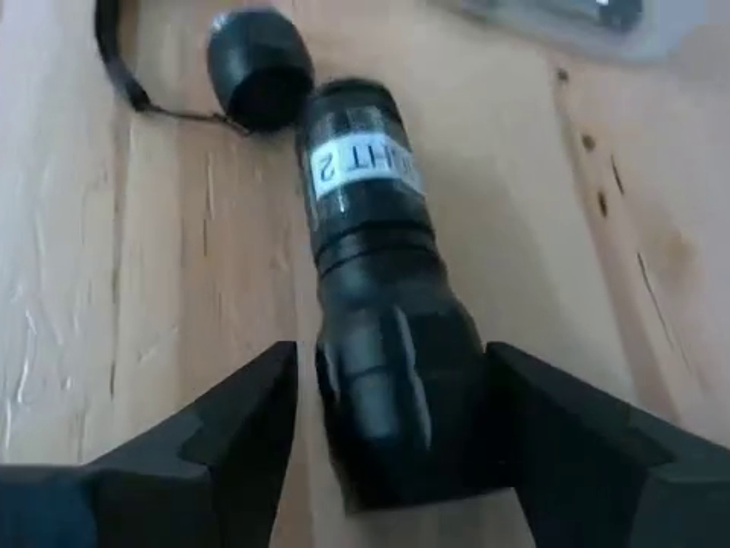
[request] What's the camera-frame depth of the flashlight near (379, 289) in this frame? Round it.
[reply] It's about 10 centimeters away.
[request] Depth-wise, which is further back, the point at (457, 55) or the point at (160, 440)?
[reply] the point at (457, 55)
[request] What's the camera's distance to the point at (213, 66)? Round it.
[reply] Maybe 14 centimeters.
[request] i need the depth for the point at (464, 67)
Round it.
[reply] Around 17 centimeters.
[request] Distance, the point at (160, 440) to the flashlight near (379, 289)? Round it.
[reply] About 5 centimeters apart.
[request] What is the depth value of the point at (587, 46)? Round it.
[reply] Somewhere near 17 centimeters.
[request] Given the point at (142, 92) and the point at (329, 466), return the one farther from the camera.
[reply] The farther one is the point at (142, 92).
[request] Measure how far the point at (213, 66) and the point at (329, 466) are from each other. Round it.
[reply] I get 11 centimeters.
